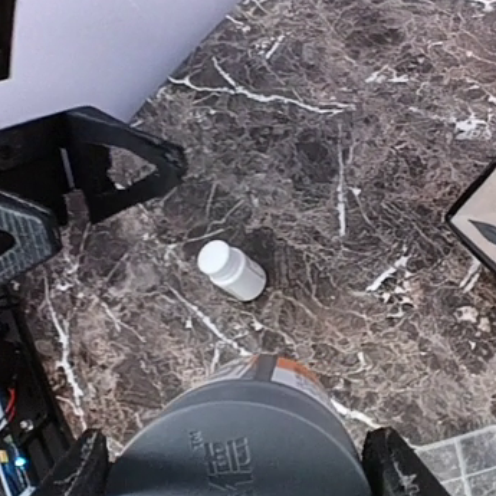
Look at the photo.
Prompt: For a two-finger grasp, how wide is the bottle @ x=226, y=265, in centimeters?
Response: Approx. 3.0 cm.

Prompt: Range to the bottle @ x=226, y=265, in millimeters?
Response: Approx. 372 mm.

